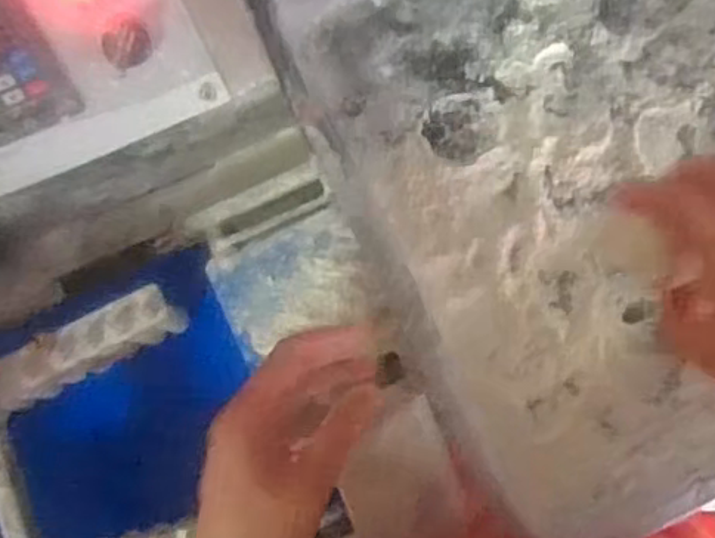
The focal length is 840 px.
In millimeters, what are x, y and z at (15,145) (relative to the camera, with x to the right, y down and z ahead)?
(-192, -70, 481)

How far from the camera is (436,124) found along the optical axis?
0.547 meters

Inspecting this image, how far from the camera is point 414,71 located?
550 mm

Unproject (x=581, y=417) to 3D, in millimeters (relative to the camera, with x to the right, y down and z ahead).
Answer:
(133, 87, 504)

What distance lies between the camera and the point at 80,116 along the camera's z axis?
1.569 ft

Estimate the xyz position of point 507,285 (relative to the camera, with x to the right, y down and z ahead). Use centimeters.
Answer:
(9.3, 1.0, 52.3)

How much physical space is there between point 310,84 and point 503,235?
0.514 feet

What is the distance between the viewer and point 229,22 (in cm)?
47.3

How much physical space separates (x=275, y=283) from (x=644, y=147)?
255 mm

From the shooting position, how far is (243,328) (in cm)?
56.1

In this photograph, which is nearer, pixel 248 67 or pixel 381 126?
pixel 248 67

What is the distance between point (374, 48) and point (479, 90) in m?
0.075

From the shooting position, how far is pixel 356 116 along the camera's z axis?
546mm

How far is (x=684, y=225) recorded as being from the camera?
397 mm

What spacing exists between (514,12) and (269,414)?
0.317 metres

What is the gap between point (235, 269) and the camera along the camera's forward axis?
0.562 meters

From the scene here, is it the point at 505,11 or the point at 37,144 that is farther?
the point at 505,11

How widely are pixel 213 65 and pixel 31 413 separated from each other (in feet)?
0.921

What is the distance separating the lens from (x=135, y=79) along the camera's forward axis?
472 mm

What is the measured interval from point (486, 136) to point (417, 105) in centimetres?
5.0
